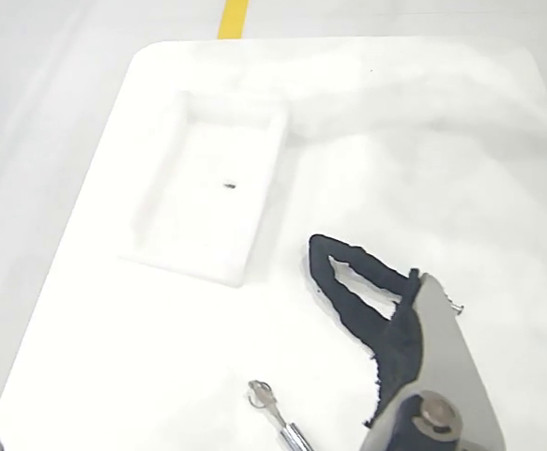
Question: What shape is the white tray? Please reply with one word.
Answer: Rectangular

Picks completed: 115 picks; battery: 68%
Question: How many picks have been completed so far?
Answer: 115 picks

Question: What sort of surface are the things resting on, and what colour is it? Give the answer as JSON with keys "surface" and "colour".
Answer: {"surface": "table", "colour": "white"}

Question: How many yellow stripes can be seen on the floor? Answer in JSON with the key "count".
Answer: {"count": 1}

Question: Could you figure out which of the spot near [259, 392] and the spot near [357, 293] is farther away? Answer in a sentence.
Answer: Between the spot near [259, 392] and the spot near [357, 293], the object deeper in the scene is the spot near [357, 293].

